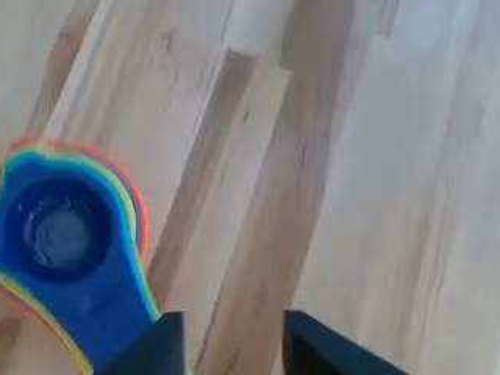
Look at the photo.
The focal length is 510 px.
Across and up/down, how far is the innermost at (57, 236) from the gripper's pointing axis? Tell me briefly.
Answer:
Go 7.5 cm to the left and 2.5 cm down.
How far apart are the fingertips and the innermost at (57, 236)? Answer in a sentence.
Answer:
The distance separating the innermost at (57, 236) from the fingertips is 15.5 cm.
